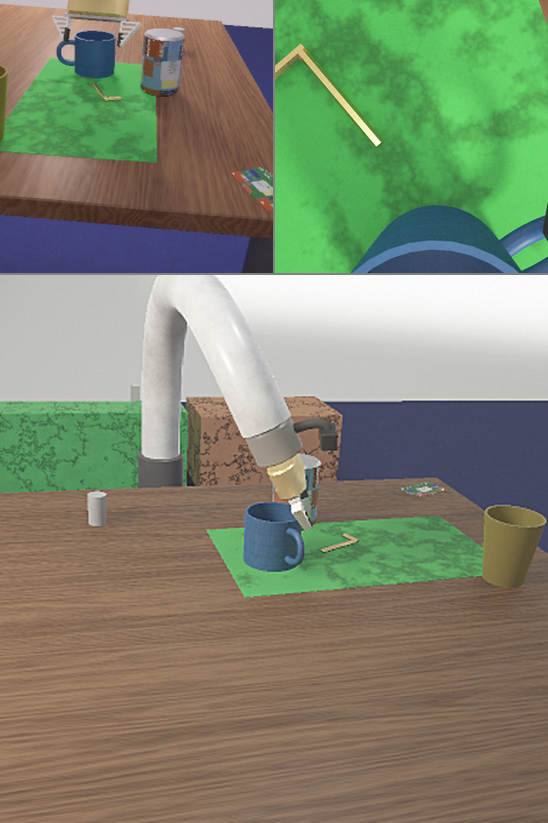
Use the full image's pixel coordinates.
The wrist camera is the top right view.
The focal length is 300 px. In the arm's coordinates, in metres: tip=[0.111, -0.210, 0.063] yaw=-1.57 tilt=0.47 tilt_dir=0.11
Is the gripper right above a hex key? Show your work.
Hex key: pixel (328, 86)
Where the gripper would land: (412, 194)
Error right in the image ~ -0.048 m
Error up in the image ~ 0.065 m
Image right, in the arm's axes = (cos(yaw), sin(yaw)) = (cos(-1.57), sin(-1.57)) = (0.001, -1.000)
Image up, in the arm's axes = (-sin(yaw), cos(yaw)) = (1.000, 0.001)
Move = error right * image right + error up * image up = -0.048 * (0.001, -1.000) + 0.065 * (1.000, 0.001) = (0.065, 0.048) m
Goal = tip + move = (0.111, -0.210) + (0.065, 0.048) = (0.176, -0.162) m
Distance to move = sqrt(0.065**2 + 0.048**2) = 0.081 m
Lined up (within 0.02 m)? 0.081 >= 0.02, so no
